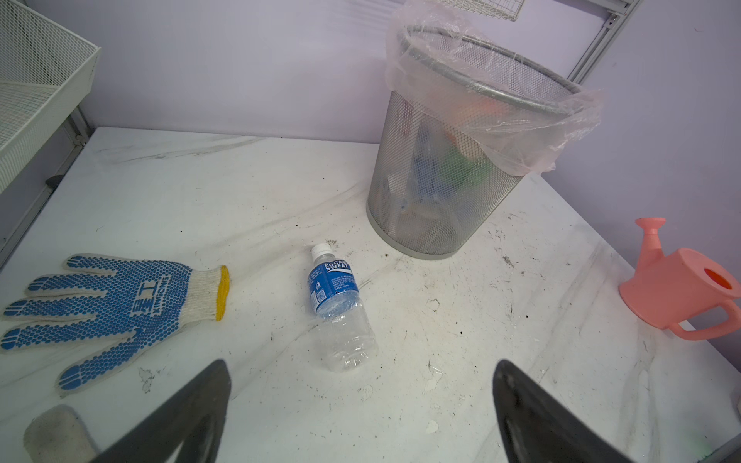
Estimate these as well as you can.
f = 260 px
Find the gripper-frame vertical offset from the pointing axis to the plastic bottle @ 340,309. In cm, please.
14.1 down

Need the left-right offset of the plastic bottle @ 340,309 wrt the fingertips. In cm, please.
2.5 to the left

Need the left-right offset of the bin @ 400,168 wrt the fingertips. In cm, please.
5.9 to the right

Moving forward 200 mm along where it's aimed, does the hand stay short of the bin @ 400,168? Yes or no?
yes

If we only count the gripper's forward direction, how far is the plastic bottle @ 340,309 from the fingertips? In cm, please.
18.5

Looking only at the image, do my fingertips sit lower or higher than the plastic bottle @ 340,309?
lower

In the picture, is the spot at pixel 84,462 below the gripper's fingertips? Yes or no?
yes

